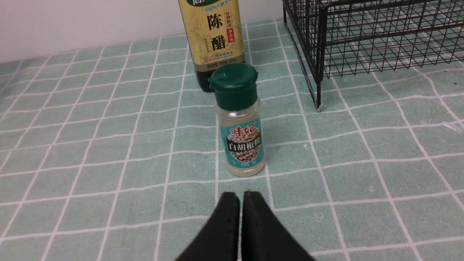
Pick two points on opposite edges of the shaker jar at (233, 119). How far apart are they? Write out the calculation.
Real size ≈ 3.5 cm
Endpoints: (218, 121), (260, 118)
Size in pixels = sqrt((260 - 218)^2 + (121 - 118)^2) = 42 px
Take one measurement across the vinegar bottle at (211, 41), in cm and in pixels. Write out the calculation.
Real size ≈ 6.4 cm
Endpoints: (189, 47), (242, 35)
Size in pixels = sqrt((242 - 189)^2 + (47 - 35)^2) = 54 px
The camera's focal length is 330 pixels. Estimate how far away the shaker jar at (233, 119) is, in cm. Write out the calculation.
Depth = focal length * real size / size in pixels = 330 * 3.5 / 42 = 27.5 cm
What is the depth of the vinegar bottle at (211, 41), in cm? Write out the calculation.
Depth = focal length * real size / size in pixels = 330 * 6.4 / 54 = 39.1 cm
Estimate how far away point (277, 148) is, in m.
0.330
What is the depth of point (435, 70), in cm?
39.4
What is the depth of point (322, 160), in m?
0.310
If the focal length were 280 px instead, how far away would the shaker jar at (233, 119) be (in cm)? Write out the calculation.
Depth = focal length * real size / size in pixels = 280 * 3.5 / 42 = 23.3 cm
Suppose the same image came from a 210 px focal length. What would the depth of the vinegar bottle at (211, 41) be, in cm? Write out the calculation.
Depth = focal length * real size / size in pixels = 210 * 6.4 / 54 = 24.9 cm
